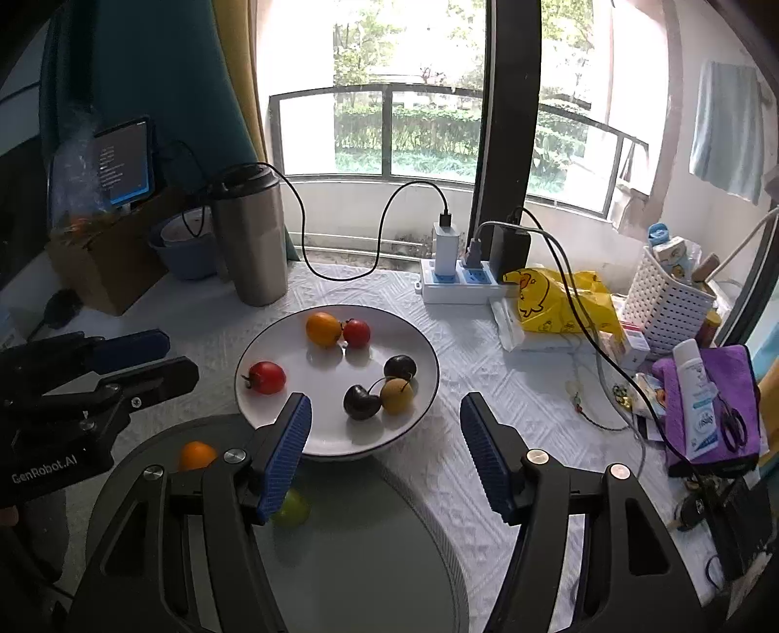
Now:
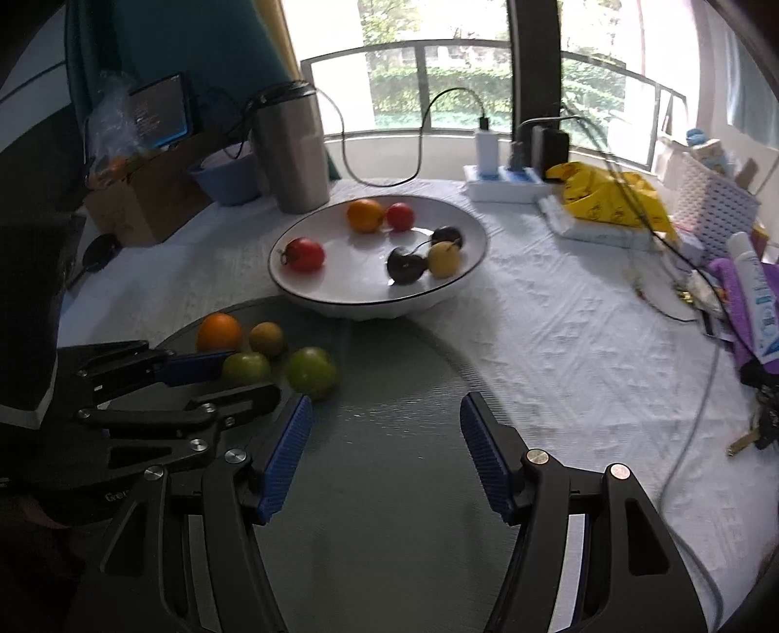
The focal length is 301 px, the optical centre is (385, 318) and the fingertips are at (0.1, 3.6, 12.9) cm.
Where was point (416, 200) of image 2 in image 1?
[372, 312]
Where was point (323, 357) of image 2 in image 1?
[296, 497]
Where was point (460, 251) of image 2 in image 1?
[412, 383]
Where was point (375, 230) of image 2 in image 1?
[332, 344]
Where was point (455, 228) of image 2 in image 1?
[409, 357]
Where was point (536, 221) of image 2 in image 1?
[487, 329]
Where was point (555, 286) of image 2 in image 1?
[499, 410]
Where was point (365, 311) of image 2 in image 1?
[327, 458]
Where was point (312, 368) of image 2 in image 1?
[287, 509]
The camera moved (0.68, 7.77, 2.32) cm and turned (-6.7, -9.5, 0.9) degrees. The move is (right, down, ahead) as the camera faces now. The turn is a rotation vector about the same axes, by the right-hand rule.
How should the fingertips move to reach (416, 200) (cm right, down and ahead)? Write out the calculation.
In image 1: (372, 312)
Lens distortion: too large to triangulate
Depth: about 28.8 cm
Right of the camera: about 3.2 cm
Down from the camera: about -12.0 cm
From the fingertips = (right, down, depth) - fingertips = (3.2, -12.0, 28.8) - (0.1, 3.6, 12.9) = (3.1, -15.6, 15.9) cm
If I closed now, would that point be between the fingertips? no
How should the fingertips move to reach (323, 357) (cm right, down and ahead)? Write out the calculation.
In image 1: (296, 497)
Lens distortion: too large to triangulate
Depth: about 16.2 cm
Right of the camera = (x - centre x) * depth / focal length = (323 - 385) * 16.2 / 301 = -3.3 cm
Down from the camera = (y - centre y) * depth / focal length = (357 - 318) * 16.2 / 301 = 2.1 cm
From the fingertips = (right, down, depth) - fingertips = (-3.3, 2.1, 16.2) - (0.1, 3.6, 12.9) = (-3.4, -1.5, 3.3) cm
If I closed now, would that point be between the fingertips? no
